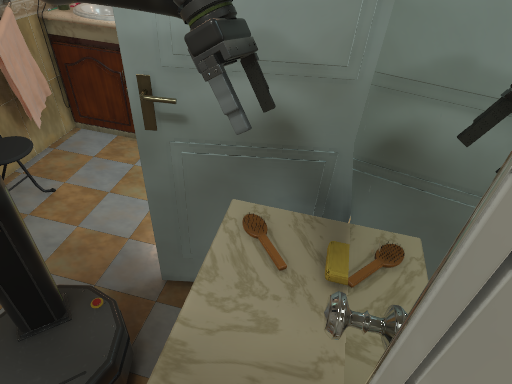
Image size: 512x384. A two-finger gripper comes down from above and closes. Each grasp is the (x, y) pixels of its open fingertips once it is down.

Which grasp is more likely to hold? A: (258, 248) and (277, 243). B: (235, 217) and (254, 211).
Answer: A

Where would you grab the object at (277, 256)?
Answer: [[256, 244], [273, 239]]

